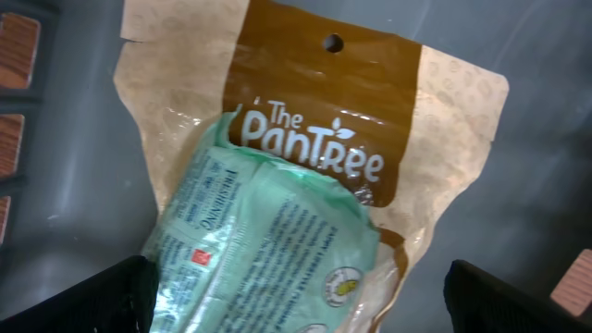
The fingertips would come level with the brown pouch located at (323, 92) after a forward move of 0.04 metres.
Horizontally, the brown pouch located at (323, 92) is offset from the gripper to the right.
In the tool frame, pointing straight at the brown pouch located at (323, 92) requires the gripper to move up.
